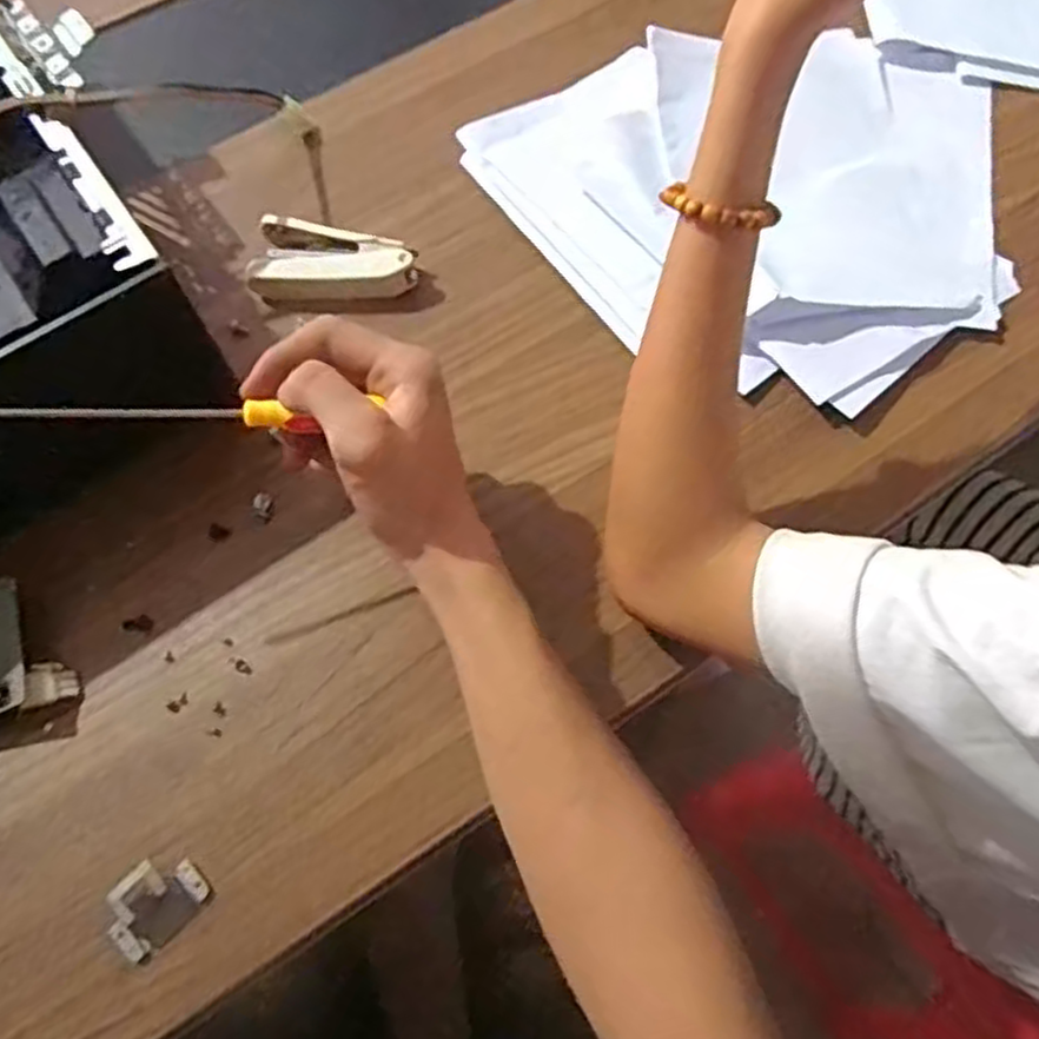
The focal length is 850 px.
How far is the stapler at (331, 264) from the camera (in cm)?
47.3
